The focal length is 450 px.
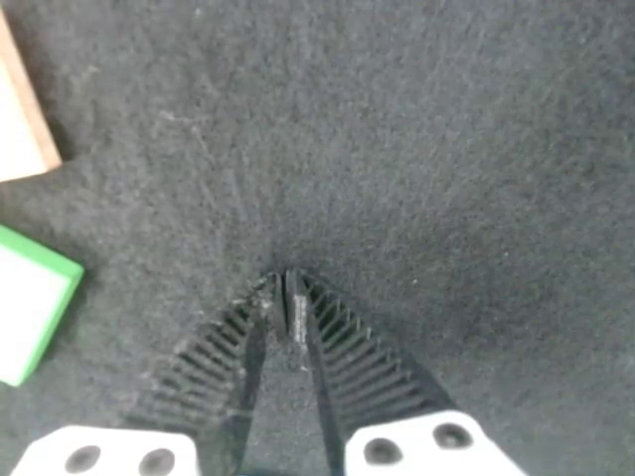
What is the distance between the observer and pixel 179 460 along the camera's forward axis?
7.2 centimetres

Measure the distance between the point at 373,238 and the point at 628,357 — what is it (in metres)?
0.085

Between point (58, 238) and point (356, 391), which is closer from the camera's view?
point (356, 391)

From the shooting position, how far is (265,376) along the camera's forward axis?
133 mm

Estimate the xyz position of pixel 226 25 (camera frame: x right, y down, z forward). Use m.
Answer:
(-0.021, -0.048, 0.102)

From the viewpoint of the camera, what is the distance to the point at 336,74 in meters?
0.107

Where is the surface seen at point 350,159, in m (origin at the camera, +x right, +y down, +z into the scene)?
(0.008, -0.020, 0.115)

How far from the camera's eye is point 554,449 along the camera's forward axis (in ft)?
0.483

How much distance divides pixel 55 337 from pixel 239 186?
68 mm

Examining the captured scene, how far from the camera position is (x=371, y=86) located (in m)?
0.109

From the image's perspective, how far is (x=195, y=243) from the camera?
0.384ft

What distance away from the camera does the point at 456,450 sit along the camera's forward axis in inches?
2.94

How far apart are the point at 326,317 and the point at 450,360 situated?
0.048 metres

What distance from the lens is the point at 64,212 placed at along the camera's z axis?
0.117 metres

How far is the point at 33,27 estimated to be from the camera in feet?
0.330

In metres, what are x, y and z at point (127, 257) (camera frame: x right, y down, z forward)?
(-0.049, 0.005, 0.117)

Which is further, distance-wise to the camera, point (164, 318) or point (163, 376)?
point (164, 318)

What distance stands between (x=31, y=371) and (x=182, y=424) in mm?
66

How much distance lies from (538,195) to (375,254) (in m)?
0.046

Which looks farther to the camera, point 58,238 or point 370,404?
point 58,238

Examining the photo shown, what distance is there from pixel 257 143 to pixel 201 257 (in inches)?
1.32
